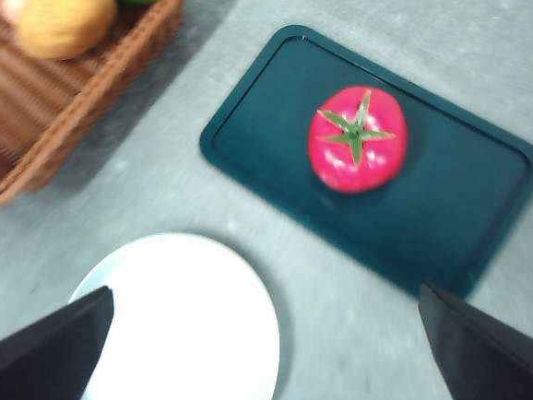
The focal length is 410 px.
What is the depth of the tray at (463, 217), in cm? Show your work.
Actual size ≈ 26.2 cm
Opposite edges: (243, 75), (502, 239)
Size in pixels = √((502 - 243)² + (239 - 75)²) = 307 px
Distance from the camera = focal length × actual size / size in pixels = 410 × 26.2 / 307 = 35.0 cm
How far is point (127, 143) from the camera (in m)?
0.396
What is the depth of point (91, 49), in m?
0.406
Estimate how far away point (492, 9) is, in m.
0.378
